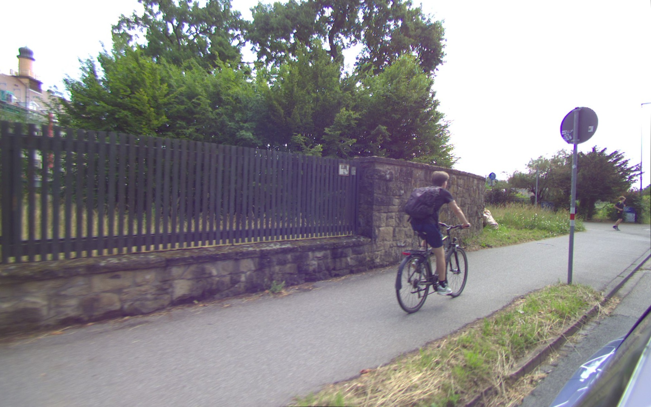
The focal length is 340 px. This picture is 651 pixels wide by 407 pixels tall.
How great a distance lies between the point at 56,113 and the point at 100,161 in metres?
16.0

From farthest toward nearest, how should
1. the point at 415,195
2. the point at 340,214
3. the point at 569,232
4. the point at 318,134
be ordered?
the point at 318,134, the point at 569,232, the point at 340,214, the point at 415,195

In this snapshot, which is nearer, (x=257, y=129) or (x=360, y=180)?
(x=360, y=180)

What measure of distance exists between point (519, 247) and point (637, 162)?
2074cm

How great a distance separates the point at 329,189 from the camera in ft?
18.9

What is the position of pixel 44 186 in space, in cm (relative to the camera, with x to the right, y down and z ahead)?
(-271, -12, 330)

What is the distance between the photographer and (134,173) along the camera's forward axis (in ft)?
12.4

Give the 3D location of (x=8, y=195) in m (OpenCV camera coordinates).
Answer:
(-2.92, -0.04, 3.14)

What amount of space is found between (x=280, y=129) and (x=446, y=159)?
365 inches

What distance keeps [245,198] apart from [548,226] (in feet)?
42.9

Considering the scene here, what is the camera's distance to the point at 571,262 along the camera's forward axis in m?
7.52

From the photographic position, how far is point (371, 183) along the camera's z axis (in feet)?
20.2

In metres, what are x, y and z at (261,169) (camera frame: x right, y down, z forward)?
(-0.86, -0.43, 4.90)

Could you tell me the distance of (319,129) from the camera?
16.3 meters

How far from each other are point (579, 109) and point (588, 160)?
22535 millimetres

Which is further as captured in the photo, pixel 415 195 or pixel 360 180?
pixel 360 180

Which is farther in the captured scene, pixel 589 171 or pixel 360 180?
pixel 589 171

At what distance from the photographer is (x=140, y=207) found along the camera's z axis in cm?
387

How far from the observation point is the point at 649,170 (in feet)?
72.1

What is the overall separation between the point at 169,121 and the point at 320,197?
1400cm

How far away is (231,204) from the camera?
15.1 feet

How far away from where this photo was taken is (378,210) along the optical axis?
6.19 meters

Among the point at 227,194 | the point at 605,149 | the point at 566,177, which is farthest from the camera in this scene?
the point at 566,177
